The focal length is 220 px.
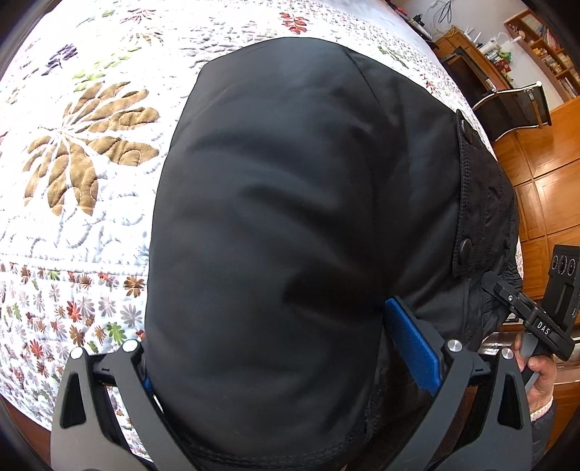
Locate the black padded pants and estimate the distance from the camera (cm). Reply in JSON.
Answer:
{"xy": [275, 225], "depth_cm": 7.7}

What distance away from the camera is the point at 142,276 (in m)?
0.158

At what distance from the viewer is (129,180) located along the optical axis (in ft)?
0.560

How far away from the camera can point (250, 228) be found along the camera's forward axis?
7.5 cm

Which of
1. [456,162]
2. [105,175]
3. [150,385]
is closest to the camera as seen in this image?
[150,385]

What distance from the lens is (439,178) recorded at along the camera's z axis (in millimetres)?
110

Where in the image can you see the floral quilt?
(73, 180)

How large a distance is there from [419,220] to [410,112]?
69 millimetres

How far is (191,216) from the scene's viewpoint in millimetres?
78

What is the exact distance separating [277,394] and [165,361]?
0.135 feet

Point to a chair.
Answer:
(514, 105)

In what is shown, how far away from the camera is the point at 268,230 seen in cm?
7.6

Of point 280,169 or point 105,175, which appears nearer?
point 280,169

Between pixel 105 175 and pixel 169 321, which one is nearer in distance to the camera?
pixel 169 321

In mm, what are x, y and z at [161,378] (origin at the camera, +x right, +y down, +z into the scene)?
(-47, 51, 59)

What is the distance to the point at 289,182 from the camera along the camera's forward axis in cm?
8.2

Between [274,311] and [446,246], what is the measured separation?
10.7 cm

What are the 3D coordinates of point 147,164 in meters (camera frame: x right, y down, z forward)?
(-0.145, -0.074, 0.182)

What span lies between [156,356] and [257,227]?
0.204 feet

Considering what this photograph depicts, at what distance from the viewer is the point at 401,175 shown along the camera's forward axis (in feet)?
0.357
